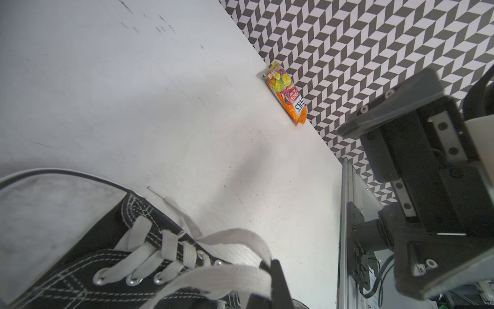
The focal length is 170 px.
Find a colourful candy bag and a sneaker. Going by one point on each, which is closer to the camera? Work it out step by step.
Colourful candy bag: at (278, 80), depth ~ 43.9 cm
Sneaker: at (95, 250), depth ~ 12.5 cm
Comparison: 12.5 < 43.9
Closer: sneaker
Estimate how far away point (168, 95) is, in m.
0.24
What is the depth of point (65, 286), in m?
0.11
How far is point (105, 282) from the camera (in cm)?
12.2
